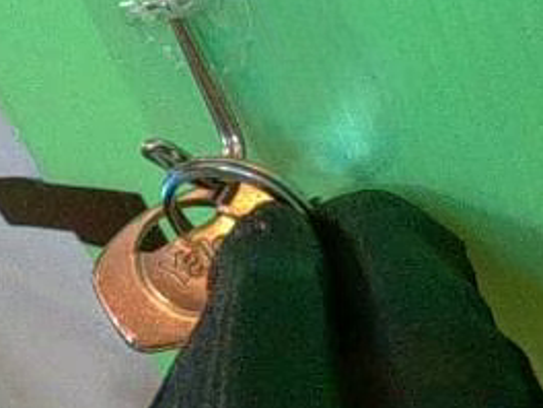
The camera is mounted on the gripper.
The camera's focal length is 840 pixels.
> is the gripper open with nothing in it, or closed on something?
closed on something
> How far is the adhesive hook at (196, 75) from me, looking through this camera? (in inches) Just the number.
4.1
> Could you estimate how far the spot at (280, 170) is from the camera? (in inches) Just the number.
4.4
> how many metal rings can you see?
just one
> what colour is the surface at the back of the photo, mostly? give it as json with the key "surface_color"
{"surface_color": "green"}
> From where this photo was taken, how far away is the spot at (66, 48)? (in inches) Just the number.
5.1
